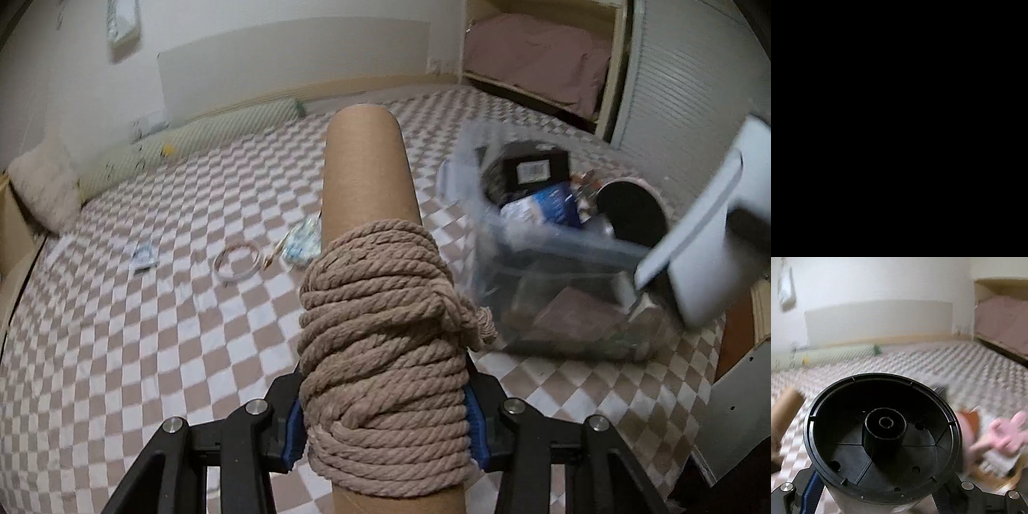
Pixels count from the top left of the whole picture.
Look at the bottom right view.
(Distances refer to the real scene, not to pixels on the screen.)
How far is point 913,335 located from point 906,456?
1306mm

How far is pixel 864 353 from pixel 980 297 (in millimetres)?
1110

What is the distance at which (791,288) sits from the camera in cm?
88.9

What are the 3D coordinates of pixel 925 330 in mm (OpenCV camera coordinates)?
(214, -443, 1318)

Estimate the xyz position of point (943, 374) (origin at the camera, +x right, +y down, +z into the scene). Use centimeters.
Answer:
(23.4, -6.0, 90.2)

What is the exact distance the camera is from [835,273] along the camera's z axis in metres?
0.967

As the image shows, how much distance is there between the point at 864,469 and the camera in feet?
0.264

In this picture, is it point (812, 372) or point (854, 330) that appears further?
point (854, 330)

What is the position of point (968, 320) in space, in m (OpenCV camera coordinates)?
(0.611, -0.575, 1.349)

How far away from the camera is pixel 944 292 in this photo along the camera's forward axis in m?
1.199

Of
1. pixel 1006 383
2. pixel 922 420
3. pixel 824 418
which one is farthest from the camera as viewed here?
pixel 1006 383

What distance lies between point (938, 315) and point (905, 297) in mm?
296

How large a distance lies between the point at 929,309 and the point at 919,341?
27.4cm

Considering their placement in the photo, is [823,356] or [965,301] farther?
[965,301]

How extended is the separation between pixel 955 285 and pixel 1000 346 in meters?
0.593

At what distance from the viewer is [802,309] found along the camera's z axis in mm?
1026

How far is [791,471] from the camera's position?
1.213 feet

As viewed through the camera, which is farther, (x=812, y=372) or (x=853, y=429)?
(x=812, y=372)

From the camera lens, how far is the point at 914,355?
1.149m

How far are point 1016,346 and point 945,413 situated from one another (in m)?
1.153

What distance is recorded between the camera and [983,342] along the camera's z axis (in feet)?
4.406

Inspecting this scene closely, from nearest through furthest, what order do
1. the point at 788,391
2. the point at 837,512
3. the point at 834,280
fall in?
the point at 788,391 → the point at 837,512 → the point at 834,280

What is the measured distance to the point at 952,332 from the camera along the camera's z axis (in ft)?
4.503
